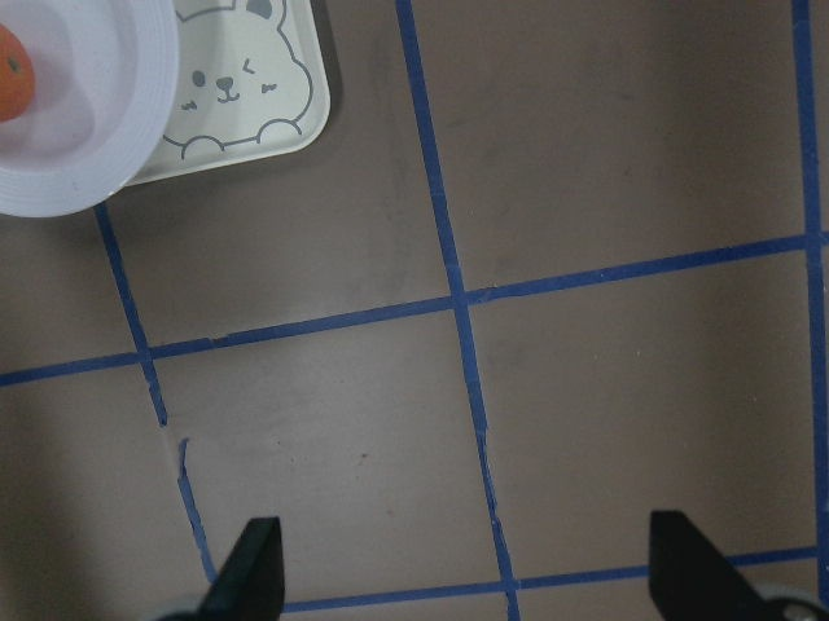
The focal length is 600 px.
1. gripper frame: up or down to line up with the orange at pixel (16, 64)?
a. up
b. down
a.
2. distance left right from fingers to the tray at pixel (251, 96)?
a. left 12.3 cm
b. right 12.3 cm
a.
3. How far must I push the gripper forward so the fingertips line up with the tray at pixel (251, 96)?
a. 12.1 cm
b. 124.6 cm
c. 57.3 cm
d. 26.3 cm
d.
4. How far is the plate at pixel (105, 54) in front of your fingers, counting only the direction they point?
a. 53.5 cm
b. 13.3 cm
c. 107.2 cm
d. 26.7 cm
d.
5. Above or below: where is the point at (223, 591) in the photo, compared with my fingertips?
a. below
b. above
a.
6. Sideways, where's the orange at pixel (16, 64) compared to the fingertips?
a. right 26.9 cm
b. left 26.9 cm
b.
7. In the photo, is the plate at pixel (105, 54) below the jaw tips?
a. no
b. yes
a.
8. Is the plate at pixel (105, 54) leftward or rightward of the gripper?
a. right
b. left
b.
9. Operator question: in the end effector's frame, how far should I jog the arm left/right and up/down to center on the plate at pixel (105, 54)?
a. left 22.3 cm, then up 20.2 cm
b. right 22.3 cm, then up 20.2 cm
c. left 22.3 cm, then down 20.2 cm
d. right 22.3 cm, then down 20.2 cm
a.
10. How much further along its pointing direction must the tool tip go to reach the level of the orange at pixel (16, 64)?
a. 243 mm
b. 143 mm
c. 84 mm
a.
